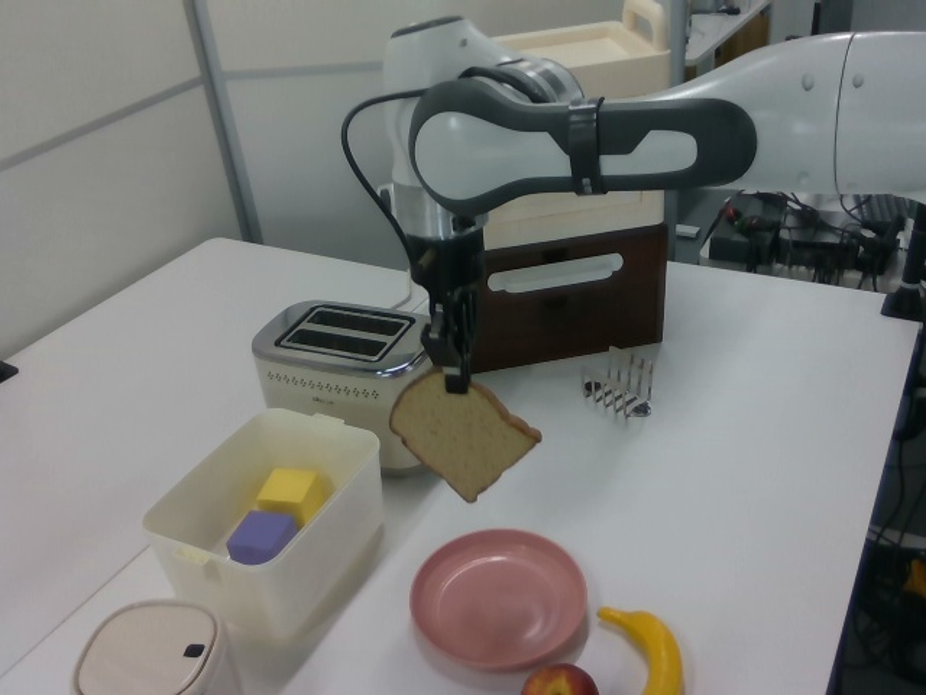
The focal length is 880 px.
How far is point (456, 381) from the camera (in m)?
0.905
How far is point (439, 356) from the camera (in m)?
0.877
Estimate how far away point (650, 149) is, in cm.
60.5
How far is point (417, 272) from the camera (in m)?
0.840
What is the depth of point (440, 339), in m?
0.833
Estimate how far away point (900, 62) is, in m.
0.561
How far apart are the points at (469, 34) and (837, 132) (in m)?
0.313
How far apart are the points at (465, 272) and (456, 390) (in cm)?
14.4
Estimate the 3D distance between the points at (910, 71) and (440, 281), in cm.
42.5
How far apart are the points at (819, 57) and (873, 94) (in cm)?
4.6
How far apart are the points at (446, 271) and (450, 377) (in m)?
0.128
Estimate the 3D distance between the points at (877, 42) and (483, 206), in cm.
28.9
